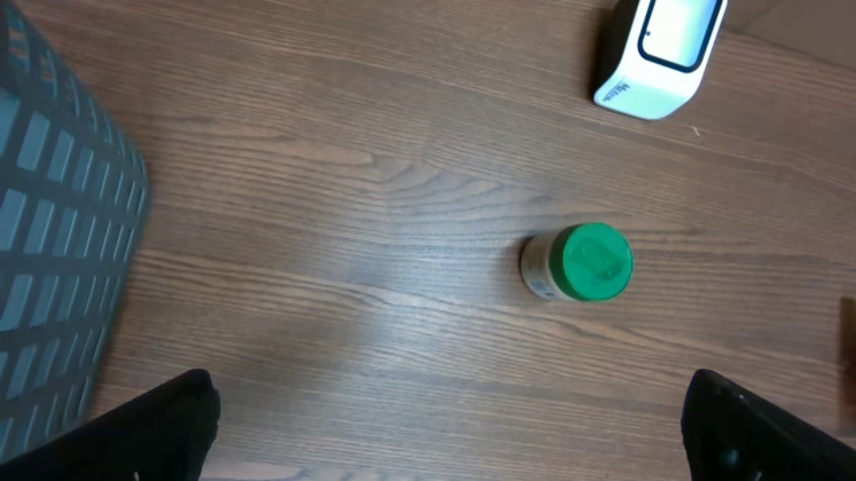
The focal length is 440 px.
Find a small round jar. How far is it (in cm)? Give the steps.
Position in the image: (578, 258)
Opposite edges: (520, 262), (633, 262)
Span in pixels = 633 - 520 = 113 px
True span ~ 9.8 cm
Depth = focal length * true span / span in pixels = 440 * 9.8 / 113 = 38.2 cm
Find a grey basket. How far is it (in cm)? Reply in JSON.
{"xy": [72, 169], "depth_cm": 22.4}
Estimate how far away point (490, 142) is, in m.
0.44
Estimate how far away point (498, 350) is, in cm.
41.8
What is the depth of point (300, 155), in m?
0.40
